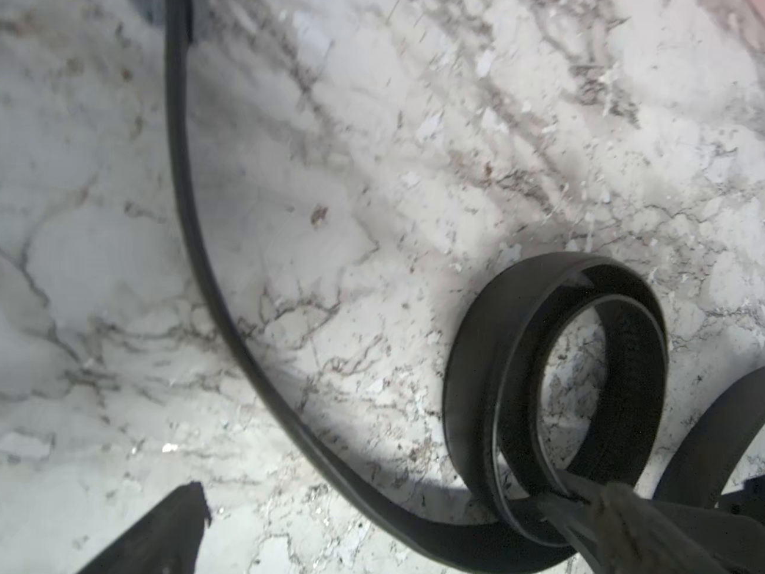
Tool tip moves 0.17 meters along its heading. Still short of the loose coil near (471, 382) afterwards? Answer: nope
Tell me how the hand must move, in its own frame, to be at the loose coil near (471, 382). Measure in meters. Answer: right: 0.033 meters, then down: 0.026 meters, then forward: 0.070 meters
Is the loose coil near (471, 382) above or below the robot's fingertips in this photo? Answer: above
